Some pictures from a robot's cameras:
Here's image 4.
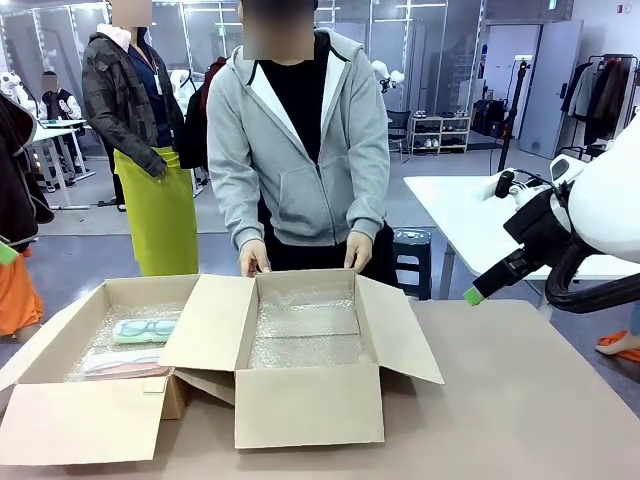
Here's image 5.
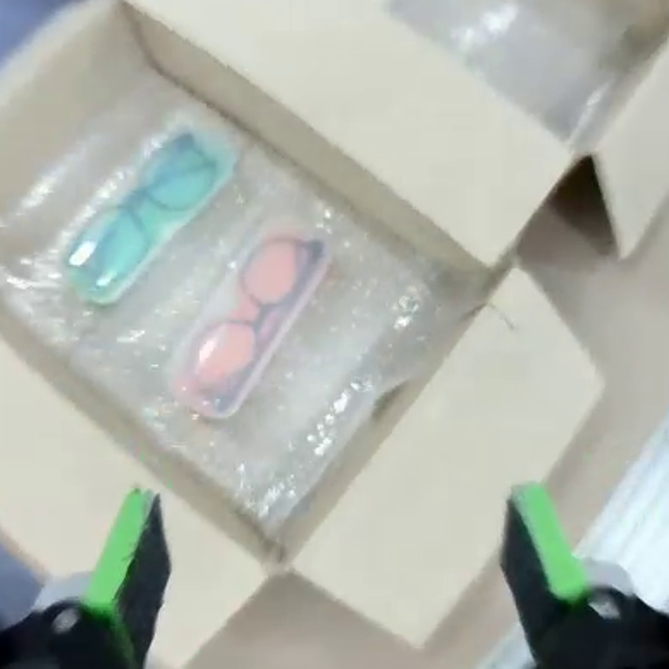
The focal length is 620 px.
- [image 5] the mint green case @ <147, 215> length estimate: 6.4 inches
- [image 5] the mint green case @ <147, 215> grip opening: 2.0 inches
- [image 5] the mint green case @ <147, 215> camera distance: 18.4 inches
